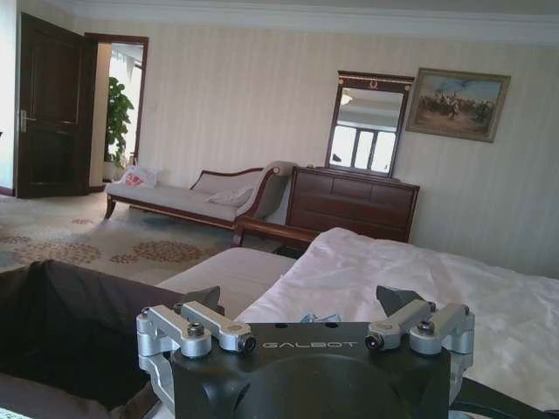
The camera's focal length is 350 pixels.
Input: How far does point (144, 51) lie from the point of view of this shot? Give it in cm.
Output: I'd estimate 396.1 cm.
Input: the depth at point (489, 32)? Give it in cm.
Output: It's about 307.2 cm away.
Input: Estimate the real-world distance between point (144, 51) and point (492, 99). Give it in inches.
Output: It's about 146.1 in.
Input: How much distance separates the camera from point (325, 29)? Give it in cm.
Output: About 343.7 cm from the camera.
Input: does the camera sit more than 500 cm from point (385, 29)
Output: no
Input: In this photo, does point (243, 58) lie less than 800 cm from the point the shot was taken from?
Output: yes
